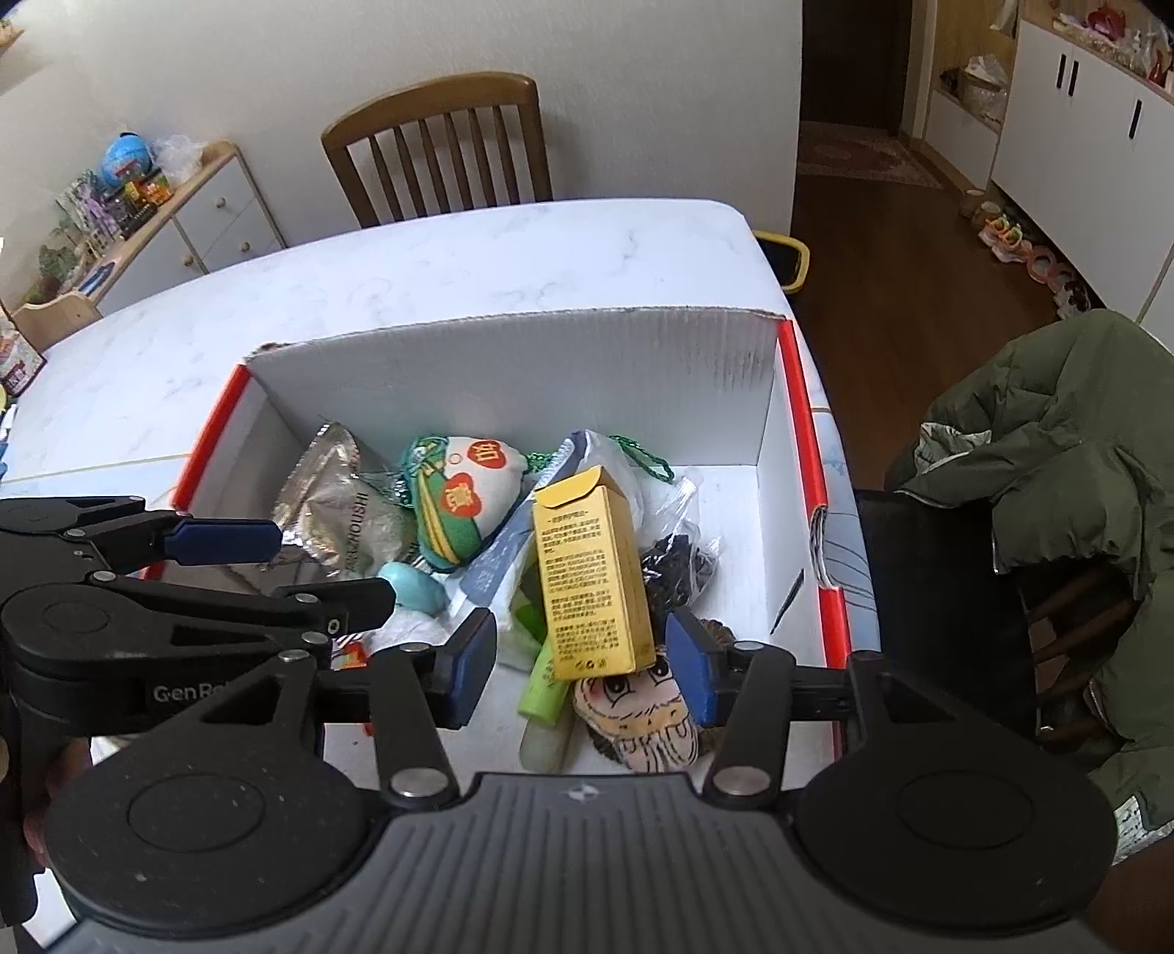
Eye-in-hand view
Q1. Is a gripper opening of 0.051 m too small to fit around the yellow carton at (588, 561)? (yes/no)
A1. No

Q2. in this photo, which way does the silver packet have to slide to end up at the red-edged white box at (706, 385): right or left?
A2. Right

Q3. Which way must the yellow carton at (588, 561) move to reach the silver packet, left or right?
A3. Left

